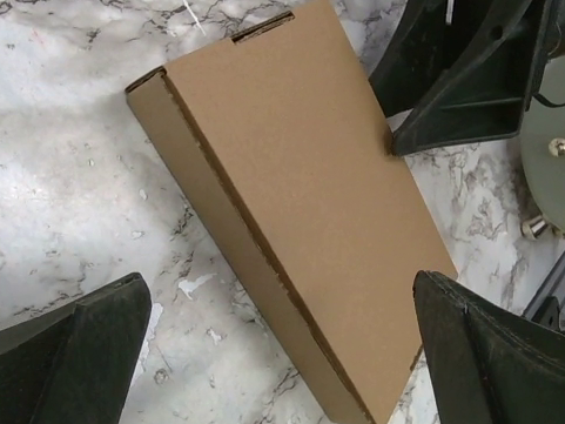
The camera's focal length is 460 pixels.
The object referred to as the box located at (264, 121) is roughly 19.6 centimetres long.
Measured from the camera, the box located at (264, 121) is 20.3 centimetres away.
